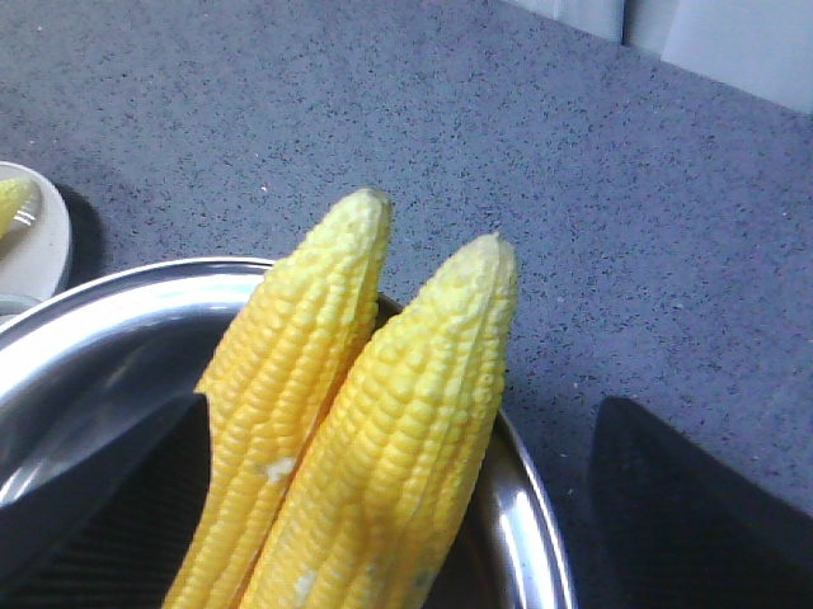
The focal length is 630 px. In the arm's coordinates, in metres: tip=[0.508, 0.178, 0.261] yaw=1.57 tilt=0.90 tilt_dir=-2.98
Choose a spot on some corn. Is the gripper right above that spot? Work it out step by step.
Corn: at (362, 533)
Spot straight below the gripper: (440, 494)
Error right in the picture ≈ -0.021 m
Error up in the picture ≈ -0.009 m
Picture right, in the arm's axes = (cos(yaw), sin(yaw)) = (cos(1.57), sin(1.57)) = (0.001, 1.000)
Picture up, in the arm's axes = (-sin(yaw), cos(yaw)) = (-1.000, 0.001)
Move = error right × picture right + error up × picture up = -0.021 × (0.001, 1.000) + (-0.009) × (-1.000, 0.001) = (0.009, -0.021) m
Target = tip + move = (0.508, 0.178) + (0.009, -0.021) = (0.517, 0.157) m
Length of the move = √(0.009² + (-0.021)²) = 0.023 m
Lined up (within 0.02 m)? 0.023 ≥ 0.02, so no
